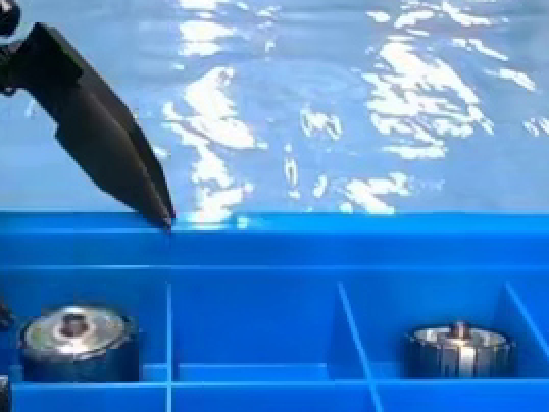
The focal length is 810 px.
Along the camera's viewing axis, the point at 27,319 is 9.8 inches out.
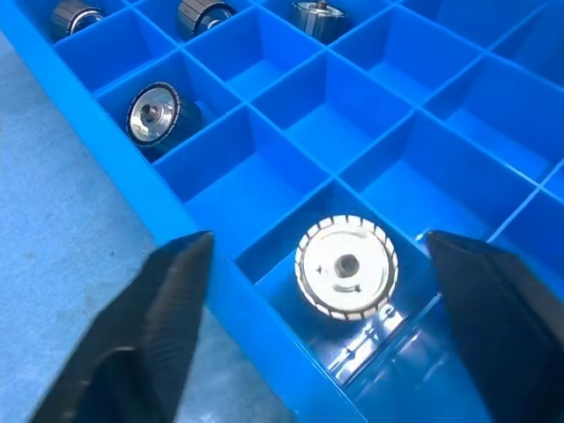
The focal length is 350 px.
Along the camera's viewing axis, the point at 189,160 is 6.0 inches out.
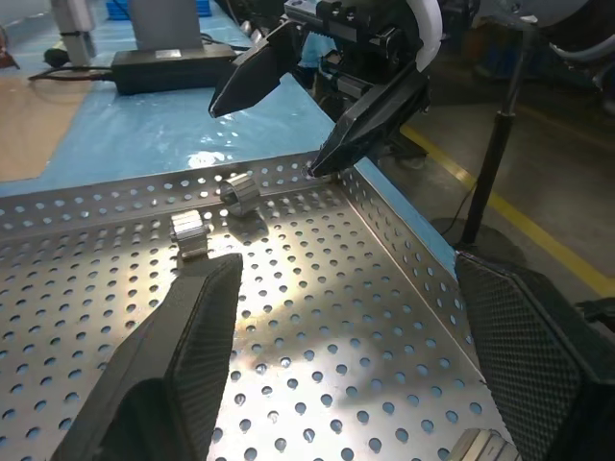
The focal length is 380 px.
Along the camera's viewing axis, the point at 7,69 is 28.6 inches out.
